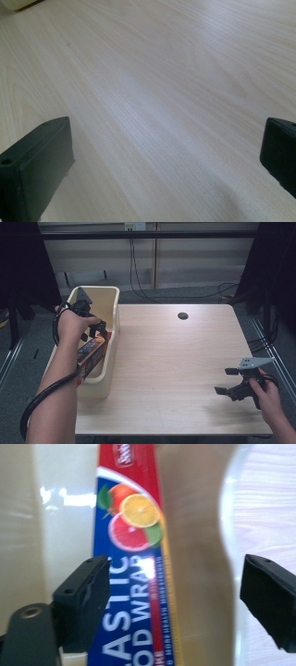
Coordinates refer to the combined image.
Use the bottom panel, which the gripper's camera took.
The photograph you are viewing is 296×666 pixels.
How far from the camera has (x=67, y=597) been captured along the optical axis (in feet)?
0.220

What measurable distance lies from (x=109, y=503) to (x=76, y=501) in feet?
0.334

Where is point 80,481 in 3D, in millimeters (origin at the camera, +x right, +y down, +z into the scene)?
(-78, -85, 236)

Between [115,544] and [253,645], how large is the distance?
0.306 m

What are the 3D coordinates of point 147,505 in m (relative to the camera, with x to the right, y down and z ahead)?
(0.000, -0.039, 0.159)

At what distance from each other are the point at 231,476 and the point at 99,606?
26.8 centimetres

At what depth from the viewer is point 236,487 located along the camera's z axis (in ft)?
0.914

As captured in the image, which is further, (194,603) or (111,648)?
(194,603)

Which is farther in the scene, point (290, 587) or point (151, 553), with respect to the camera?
point (151, 553)

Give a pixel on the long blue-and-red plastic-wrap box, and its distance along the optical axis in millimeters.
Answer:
[132,564], 143 millimeters

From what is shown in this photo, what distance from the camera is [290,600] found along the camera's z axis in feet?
0.219

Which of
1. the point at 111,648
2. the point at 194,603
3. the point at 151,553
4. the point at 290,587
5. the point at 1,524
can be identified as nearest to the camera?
the point at 290,587

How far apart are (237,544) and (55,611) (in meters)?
0.277

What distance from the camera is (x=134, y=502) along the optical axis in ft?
0.518

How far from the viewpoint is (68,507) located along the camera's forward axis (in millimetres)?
236

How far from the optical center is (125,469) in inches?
6.57

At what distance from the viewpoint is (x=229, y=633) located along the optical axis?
30.3 cm

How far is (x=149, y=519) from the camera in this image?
156 mm
